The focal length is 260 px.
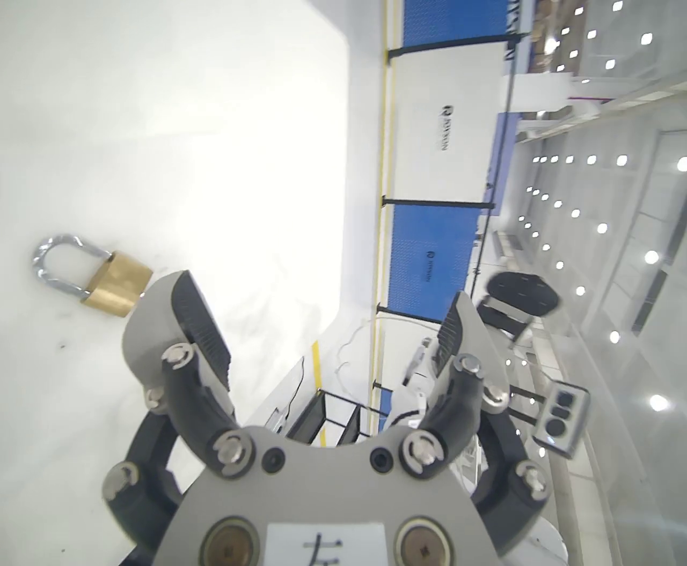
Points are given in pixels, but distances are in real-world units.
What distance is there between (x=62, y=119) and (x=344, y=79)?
0.454m

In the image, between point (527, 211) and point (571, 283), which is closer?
point (571, 283)

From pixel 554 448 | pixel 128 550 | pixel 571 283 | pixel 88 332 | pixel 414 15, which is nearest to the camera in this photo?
pixel 88 332

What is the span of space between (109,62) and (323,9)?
1.984 m

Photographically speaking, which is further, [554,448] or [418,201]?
[418,201]

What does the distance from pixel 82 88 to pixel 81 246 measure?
0.108 metres

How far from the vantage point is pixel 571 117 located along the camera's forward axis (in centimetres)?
874.7

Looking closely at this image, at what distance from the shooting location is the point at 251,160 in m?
0.307

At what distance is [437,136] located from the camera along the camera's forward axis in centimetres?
253.9

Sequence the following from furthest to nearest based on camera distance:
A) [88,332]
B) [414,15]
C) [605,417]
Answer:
[605,417] → [414,15] → [88,332]

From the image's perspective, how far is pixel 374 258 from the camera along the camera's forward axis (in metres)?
3.287

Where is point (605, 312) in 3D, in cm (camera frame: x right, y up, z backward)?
(861.5, -92.7, -761.7)

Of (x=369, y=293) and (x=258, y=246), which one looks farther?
(x=369, y=293)

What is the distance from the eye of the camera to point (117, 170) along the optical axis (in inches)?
7.33

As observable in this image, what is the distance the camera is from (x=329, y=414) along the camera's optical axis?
2665mm

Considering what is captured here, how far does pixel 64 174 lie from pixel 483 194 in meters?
3.058

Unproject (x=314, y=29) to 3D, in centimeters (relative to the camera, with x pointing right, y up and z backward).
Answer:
(-2.9, 37.2, -35.5)

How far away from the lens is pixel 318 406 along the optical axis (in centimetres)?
228.3

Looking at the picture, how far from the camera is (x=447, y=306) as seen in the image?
3.248 m

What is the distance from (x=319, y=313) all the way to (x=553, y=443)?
0.449 m

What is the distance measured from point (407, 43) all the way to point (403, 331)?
3360 mm

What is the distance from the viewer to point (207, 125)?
0.808 feet

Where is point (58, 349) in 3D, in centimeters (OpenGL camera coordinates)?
(-20.2, -4.8, -17.4)
